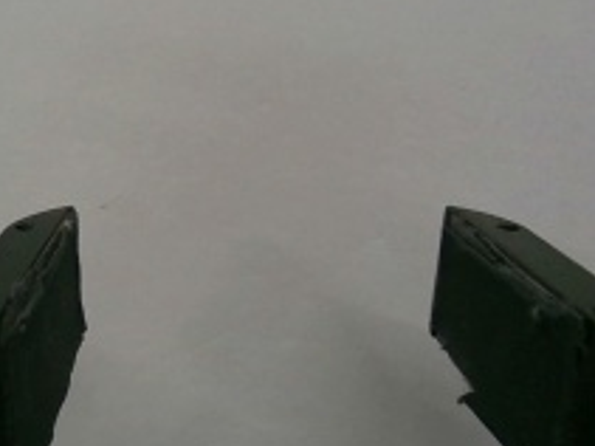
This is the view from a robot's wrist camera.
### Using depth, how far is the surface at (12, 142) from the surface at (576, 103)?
141 mm

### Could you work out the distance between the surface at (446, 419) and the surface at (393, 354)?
15 mm

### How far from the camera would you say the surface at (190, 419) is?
122 mm

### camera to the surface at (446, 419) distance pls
124 mm

